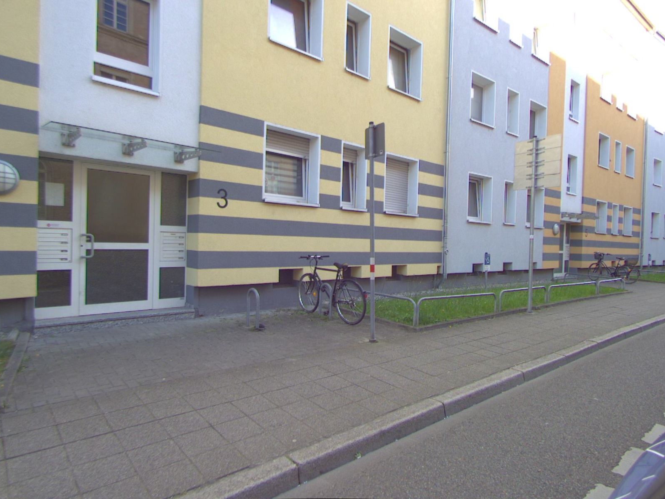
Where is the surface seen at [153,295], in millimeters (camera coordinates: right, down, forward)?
(-2837, 691, 6507)

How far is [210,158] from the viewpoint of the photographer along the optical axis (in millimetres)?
6544

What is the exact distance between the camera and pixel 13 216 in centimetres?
492

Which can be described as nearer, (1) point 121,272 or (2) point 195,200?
(1) point 121,272

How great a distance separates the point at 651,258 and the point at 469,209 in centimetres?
1521

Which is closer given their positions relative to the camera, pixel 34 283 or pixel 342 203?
pixel 34 283

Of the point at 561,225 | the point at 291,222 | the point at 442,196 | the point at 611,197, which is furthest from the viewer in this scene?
the point at 611,197

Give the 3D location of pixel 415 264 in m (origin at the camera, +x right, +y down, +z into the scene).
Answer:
(2.05, 0.36, 10.24)

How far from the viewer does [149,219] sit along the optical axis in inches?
249

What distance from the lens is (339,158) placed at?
8431mm

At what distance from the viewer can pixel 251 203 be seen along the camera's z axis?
7139 mm

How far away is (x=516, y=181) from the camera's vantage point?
29.5ft

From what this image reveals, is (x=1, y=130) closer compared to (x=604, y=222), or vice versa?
(x=1, y=130)

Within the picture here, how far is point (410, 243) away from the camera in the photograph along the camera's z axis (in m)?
10.1

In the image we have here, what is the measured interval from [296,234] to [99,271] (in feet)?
10.8

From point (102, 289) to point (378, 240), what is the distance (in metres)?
5.61

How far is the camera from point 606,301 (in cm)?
1028

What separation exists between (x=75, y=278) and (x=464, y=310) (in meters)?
6.38

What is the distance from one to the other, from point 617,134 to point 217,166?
1906 centimetres

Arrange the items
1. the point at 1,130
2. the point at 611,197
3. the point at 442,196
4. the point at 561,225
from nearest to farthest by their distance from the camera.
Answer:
the point at 1,130 → the point at 442,196 → the point at 561,225 → the point at 611,197

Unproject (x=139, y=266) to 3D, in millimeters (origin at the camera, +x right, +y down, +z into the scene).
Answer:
(-2982, 256, 6331)

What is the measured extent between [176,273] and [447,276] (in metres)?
7.36

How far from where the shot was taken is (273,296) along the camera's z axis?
7.65 m
